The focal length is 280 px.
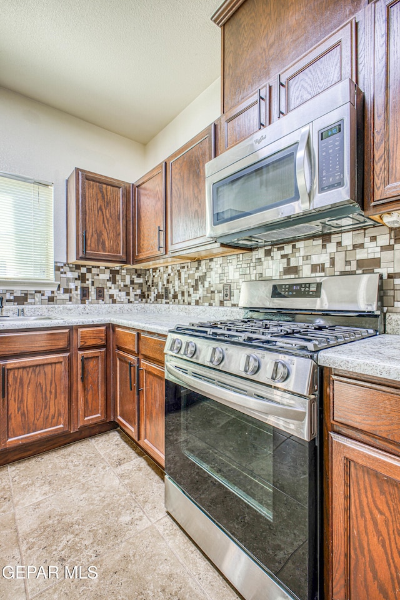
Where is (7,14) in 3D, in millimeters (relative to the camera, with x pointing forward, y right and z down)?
(1717, -1167, -1737)

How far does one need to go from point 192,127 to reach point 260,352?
7.79 ft

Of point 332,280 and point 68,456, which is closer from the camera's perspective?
point 332,280

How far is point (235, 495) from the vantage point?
3.42 feet

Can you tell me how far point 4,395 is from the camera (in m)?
1.79

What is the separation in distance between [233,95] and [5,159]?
6.45 feet

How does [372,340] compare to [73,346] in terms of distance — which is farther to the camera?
[73,346]

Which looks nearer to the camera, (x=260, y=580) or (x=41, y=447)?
(x=260, y=580)

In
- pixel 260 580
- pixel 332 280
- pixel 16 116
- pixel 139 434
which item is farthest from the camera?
pixel 16 116

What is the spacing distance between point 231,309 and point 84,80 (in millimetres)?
2155

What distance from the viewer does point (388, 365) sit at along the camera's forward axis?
72 cm

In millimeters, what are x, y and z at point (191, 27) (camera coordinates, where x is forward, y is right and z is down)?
(1832, -55, -1764)

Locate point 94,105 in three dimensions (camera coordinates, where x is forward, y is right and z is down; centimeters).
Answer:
(255, -95, -175)

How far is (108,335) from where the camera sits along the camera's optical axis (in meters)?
2.19

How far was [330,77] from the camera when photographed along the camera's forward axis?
118 centimetres

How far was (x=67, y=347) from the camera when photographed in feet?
6.63

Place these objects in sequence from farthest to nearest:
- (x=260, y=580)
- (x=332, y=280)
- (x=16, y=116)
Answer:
(x=16, y=116) → (x=332, y=280) → (x=260, y=580)

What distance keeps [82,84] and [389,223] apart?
2.50m

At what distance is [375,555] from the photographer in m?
0.74

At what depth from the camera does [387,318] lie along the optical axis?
1286 mm

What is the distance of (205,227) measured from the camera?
1833 millimetres

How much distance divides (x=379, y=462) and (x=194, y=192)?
1.74 metres

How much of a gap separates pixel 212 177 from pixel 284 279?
2.42 feet
